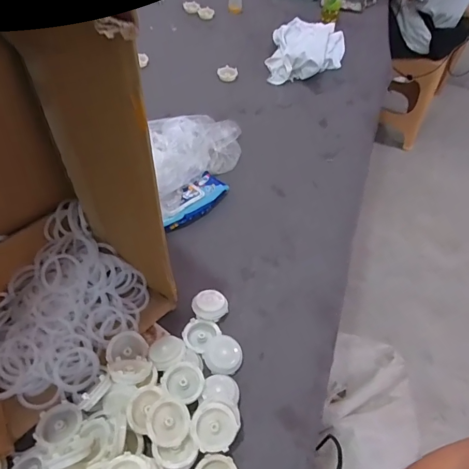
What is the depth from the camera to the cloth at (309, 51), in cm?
123.3
